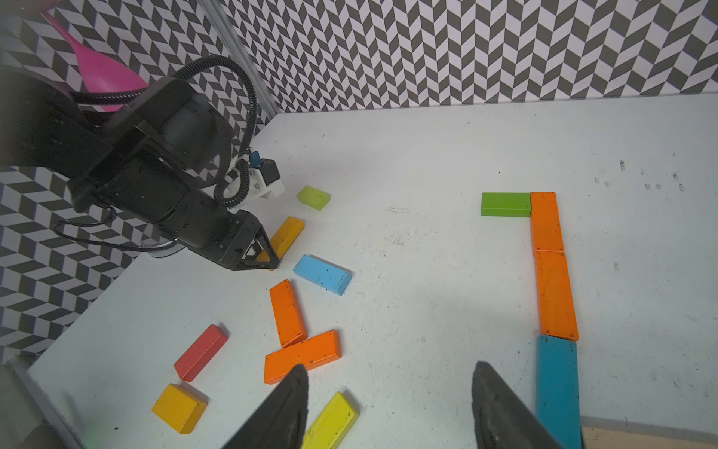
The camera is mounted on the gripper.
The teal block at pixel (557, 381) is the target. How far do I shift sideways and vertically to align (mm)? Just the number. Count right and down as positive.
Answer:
(148, 110)
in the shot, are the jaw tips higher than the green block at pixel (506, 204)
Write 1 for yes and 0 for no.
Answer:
0
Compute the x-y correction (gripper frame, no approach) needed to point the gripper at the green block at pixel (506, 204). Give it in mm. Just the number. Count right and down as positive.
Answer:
(165, 27)
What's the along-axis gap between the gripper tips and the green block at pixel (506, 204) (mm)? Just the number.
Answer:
248
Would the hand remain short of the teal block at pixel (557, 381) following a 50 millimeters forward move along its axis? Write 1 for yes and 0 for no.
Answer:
1
